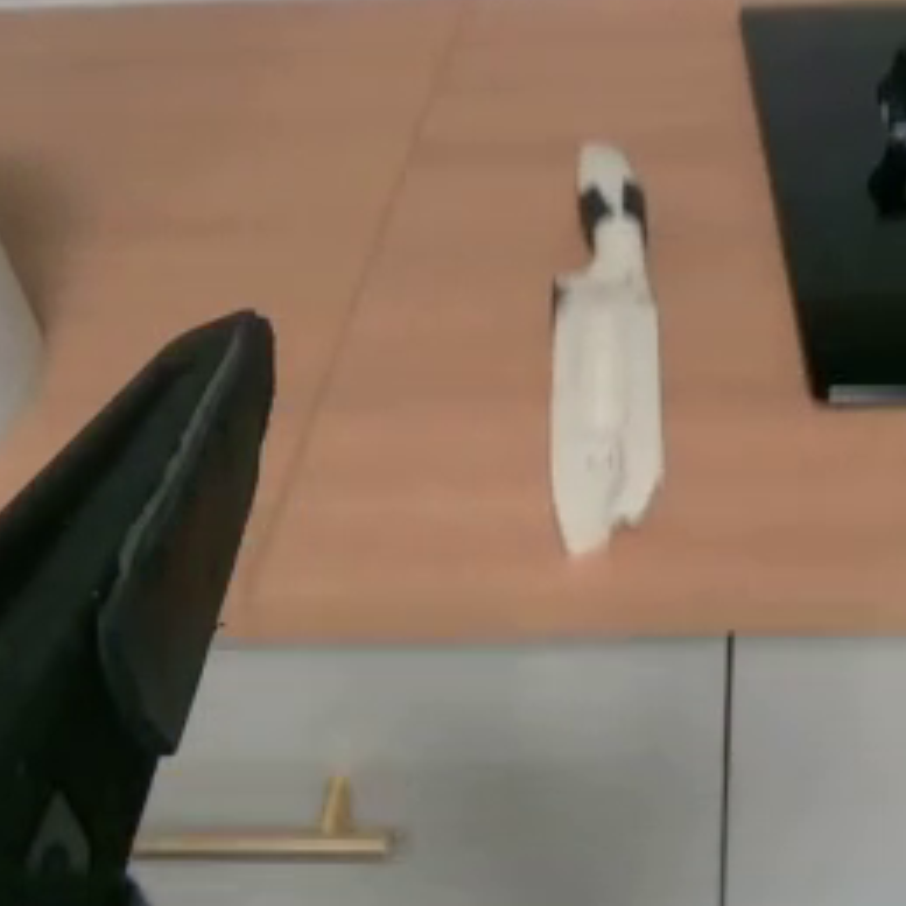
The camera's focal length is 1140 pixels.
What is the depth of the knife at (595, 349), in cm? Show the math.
Actual span ≈ 3.9 cm
Opposite edges: (554, 349), (655, 349)
Span in the image = 655 − 554 = 101 px
Distance = focal length × actual span / span in the image = 1140 × 3.9 / 101 = 44.0 cm
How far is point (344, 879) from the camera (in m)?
0.52
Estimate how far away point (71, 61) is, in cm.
70.4
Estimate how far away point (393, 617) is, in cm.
38.1
